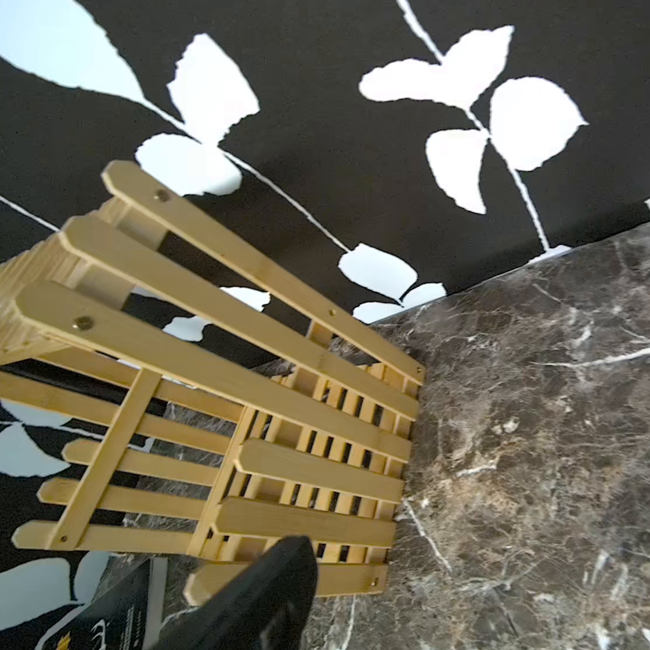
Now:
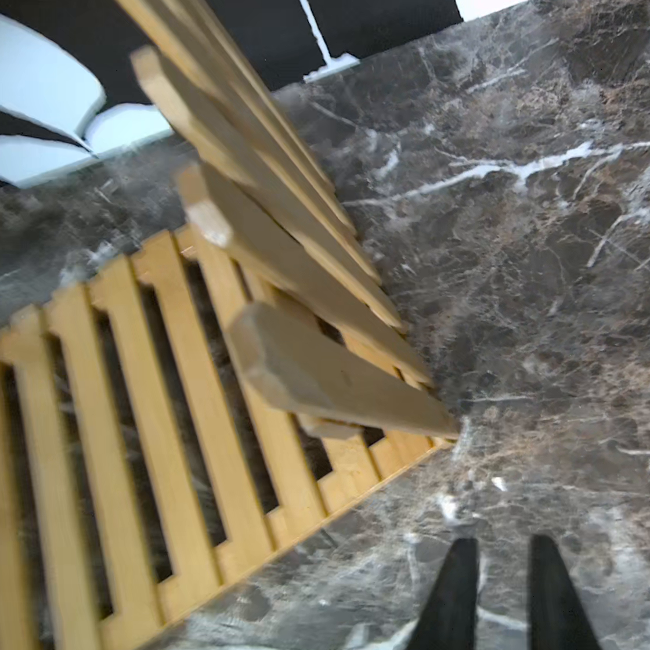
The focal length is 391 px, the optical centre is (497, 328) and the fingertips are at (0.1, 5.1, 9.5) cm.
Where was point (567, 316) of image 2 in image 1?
out of view
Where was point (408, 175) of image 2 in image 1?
[597, 347]
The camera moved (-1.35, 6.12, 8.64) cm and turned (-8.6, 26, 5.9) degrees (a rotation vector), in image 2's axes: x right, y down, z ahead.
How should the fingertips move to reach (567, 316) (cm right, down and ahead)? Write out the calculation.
In image 1: out of view, so can't triangulate
Depth ≈ 24.2 cm
Right of the camera = (x - centre x) · depth / focal length = (567 - 497) · 24.2 / 391 = 4.3 cm
Down from the camera = (y - centre y) · depth / focal length = (316 - 328) · 24.2 / 391 = -0.7 cm
From the fingertips = (right, down, depth) - fingertips = (4.3, -0.7, 24.2) - (0.1, 5.1, 9.5) = (4.2, -5.8, 14.7) cm
If I closed now, would that point be between the fingertips? no
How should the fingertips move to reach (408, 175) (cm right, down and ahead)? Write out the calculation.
In image 1: (597, 347)
Lens distortion: small, but non-square pixels can throw off triangulation
Depth ≈ 27.9 cm
Right of the camera ≈ -6.4 cm
Down from the camera ≈ -10.2 cm
From the fingertips = (right, down, depth) - fingertips = (-6.4, -10.2, 27.9) - (0.1, 5.1, 9.5) = (-6.5, -15.3, 18.4) cm
If I closed now, would that point be between the fingertips? no
